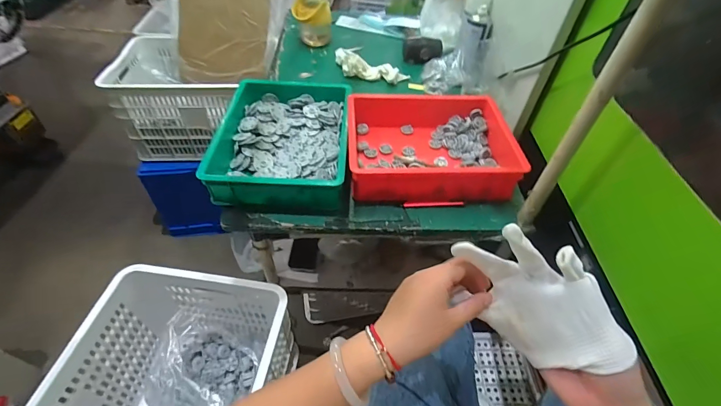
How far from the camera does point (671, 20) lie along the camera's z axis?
0.52 m

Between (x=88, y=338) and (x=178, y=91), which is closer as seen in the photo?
(x=88, y=338)

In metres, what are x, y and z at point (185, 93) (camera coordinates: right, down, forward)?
(-0.618, -0.387, 1.235)

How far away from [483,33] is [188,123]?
107.5 centimetres

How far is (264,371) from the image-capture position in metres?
0.64

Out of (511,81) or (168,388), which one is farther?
(511,81)

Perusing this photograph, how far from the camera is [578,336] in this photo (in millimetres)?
310

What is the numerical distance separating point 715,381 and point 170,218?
1.77 m

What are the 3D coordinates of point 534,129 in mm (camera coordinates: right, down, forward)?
(439, -185, 879)

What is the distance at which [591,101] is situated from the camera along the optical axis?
0.52 m

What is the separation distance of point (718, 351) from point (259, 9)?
5.541 ft

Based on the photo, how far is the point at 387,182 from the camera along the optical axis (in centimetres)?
70.1

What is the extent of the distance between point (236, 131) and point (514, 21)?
819 mm

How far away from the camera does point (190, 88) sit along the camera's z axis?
1224 millimetres

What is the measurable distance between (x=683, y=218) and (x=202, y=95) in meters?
1.32

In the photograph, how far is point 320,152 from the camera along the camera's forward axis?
0.78 m

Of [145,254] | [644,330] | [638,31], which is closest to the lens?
[638,31]

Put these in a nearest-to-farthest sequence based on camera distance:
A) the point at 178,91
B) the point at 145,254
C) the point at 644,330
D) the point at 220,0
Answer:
the point at 644,330, the point at 178,91, the point at 220,0, the point at 145,254

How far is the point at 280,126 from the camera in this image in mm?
825

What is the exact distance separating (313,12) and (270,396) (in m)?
1.13

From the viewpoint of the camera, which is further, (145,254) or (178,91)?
(145,254)

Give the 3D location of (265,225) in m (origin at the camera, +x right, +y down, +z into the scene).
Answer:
(-0.184, 0.043, 0.680)

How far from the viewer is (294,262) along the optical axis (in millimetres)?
917
